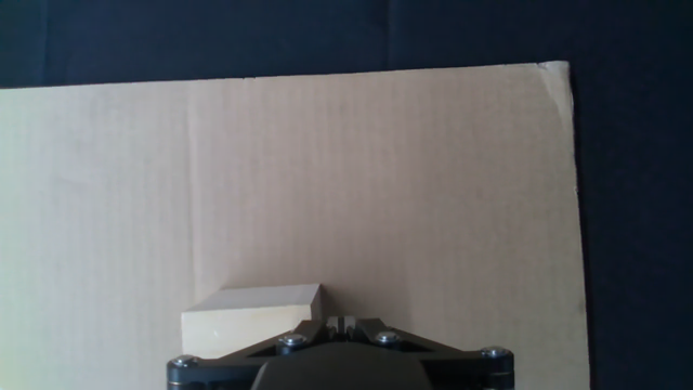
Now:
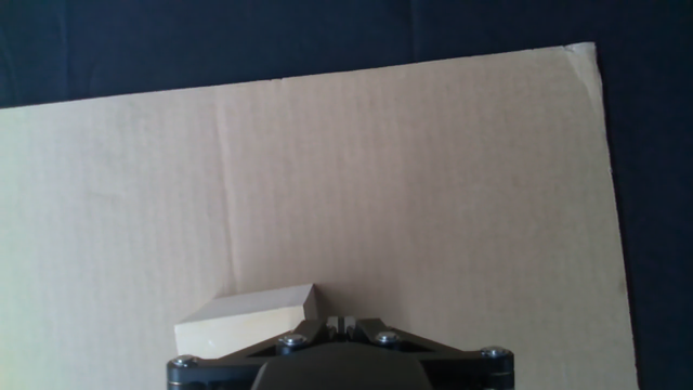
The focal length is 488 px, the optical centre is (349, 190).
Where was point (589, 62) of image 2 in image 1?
[561, 80]
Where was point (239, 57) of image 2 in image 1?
[215, 54]
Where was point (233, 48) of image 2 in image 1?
[209, 44]
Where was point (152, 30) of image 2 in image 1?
[130, 23]
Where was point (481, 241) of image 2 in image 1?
[442, 251]
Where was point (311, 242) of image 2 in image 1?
[273, 242]
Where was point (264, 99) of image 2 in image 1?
[236, 97]
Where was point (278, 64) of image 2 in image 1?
[253, 63]
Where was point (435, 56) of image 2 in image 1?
[409, 65]
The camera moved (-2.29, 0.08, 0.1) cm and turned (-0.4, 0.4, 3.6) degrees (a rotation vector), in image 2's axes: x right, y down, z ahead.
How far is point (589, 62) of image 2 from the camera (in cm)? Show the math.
Same point in image 1: (561, 80)
Lens distortion: small
With the camera's turn undone = (561, 80) rotated by (0.4, -0.4, -3.6) degrees = (550, 64)
Disparity in x = 550 - 589 = -39 px
Pixels from centre = 550 - 349 = 201 px
Depth = (focal length · move right - pixels from centre · move ahead) / disparity = (488 · (-2.29) - 201 · 0.1) / (-39) = (-1117.52 - 20.1) / (-39) = -1137.62 / (-39) = 29.2 cm
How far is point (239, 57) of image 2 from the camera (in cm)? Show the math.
Same point in image 1: (215, 54)
Lens distortion: small
With the camera's turn undone = (215, 54) rotated by (0.4, -0.4, -3.6) degrees = (203, 59)
Disparity in x = 203 - 239 = -36 px
Pixels from centre = 203 - 349 = -146 px
Depth = (focal length · move right - pixels from centre · move ahead) / disparity = (488 · (-2.29) - (-146) · 0.1) / (-36) = (-1117.52 - (-14.6)) / (-36) = -1102.92 / (-36) = 30.6 cm
